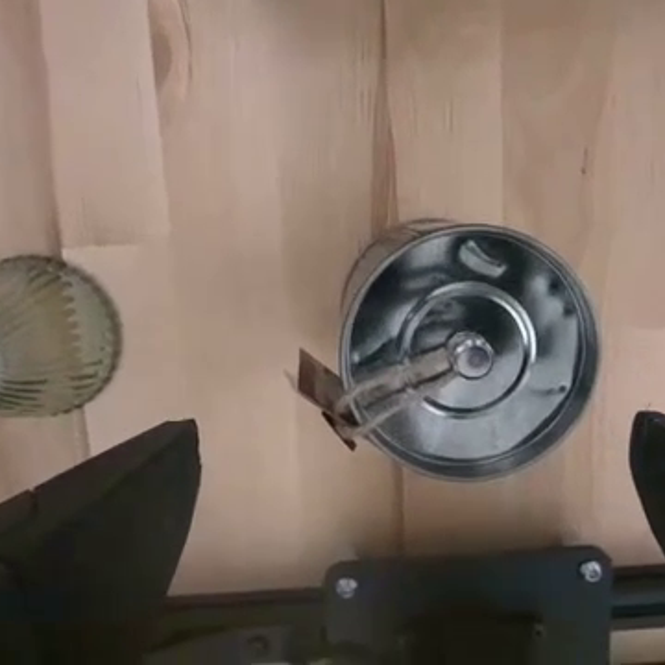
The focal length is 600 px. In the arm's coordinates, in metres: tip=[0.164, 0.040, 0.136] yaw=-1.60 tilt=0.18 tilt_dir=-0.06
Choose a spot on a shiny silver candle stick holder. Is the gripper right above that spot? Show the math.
Shiny silver candle stick holder: pixel (468, 351)
Spot straight below the gripper: (401, 364)
Offset right in the picture ≈ 0.019 m
Offset up in the picture ≈ 0.004 m
Picture right, in the arm's axes = (cos(yaw), sin(yaw)) = (cos(-1.60), sin(-1.60)) = (-0.029, -1.000)
Picture up, in the arm's axes = (-sin(yaw), cos(yaw)) = (1.000, -0.029)
Move = offset right * picture right + offset up * picture up = 0.019 * (-0.029, -1.000) + 0.004 * (1.000, -0.029) = (0.003, -0.019) m
Target = tip + move = (0.164, 0.040) + (0.003, -0.019) = (0.167, 0.021) m
Distance to move = sqrt(0.003^2 + (-0.019)^2) = 0.019 m
Lined up (within 0.02 m)? 0.019 < 0.02, so yes
